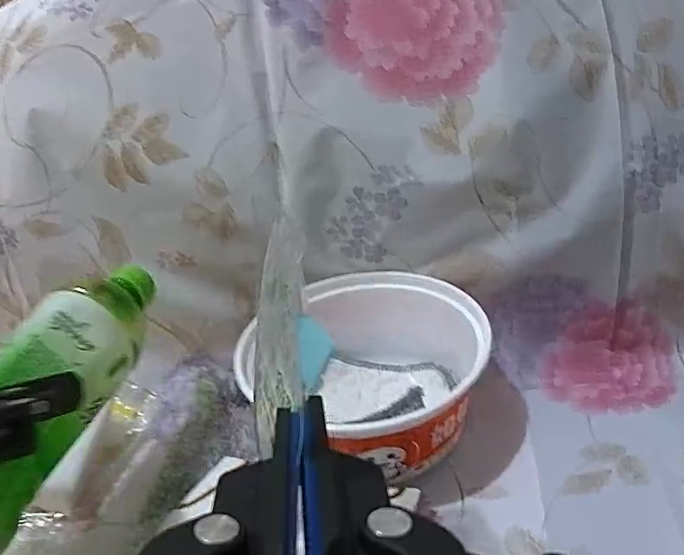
Seen from the camera, the spot at pixel column 379, row 287 lies at a depth of 36 centimeters.
Of the spot at pixel column 235, row 264 and the spot at pixel column 668, row 20, the one in front from the camera's view is the spot at pixel column 668, row 20.
The distance between the lens and the spot at pixel column 207, row 241 is 35 centimeters.
Measured from the camera, the spot at pixel column 660, row 334 is 33 centimeters away.
In camera coordinates, the spot at pixel column 214, row 421 has a depth of 32 centimeters.
The camera sees the spot at pixel column 405, row 38 at a depth of 30 centimeters.
The vector from the spot at pixel column 207, row 241 to the spot at pixel column 668, row 20 has a length of 33 centimeters.
